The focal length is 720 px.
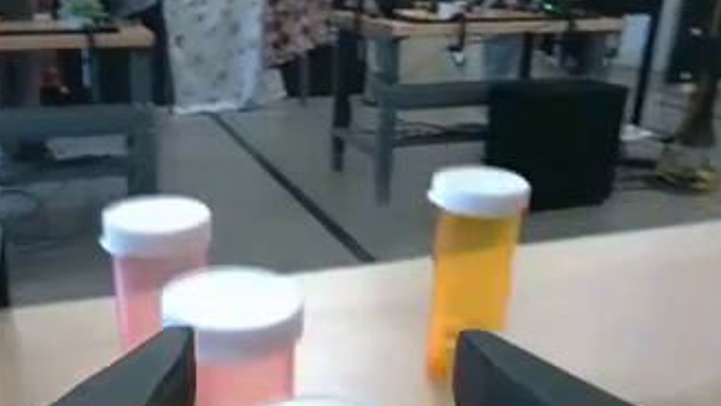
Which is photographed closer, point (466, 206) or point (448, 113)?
point (466, 206)

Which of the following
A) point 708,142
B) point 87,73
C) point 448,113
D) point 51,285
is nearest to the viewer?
point 51,285

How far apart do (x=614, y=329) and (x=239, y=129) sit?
4276mm

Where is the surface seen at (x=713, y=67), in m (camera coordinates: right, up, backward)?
(1.736, 0.668, -3.802)

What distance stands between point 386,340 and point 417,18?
292.6cm

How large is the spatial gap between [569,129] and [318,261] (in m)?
1.27

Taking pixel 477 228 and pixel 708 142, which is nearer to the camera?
pixel 477 228

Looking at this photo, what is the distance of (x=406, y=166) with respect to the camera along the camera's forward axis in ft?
12.51

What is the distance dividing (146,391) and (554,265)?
257mm

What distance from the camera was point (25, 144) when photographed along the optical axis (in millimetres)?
2654

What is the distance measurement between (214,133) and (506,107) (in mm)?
1927

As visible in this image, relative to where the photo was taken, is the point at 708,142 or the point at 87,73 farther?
the point at 708,142

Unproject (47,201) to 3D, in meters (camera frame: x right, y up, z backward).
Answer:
(-1.328, 0.007, -2.899)

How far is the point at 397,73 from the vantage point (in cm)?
311.3

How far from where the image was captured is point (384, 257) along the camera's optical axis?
2.73 m

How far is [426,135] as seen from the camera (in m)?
3.28

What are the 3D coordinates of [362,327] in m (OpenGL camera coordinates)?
(0.000, -0.044, -0.255)

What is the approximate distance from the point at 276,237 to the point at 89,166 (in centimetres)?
81.2

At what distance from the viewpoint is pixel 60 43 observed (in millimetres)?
2354

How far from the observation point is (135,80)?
2676 millimetres

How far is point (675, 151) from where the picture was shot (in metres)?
3.86

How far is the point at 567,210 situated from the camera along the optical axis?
131.01 inches

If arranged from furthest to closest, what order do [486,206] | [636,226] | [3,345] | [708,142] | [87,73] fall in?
[708,142], [636,226], [87,73], [3,345], [486,206]
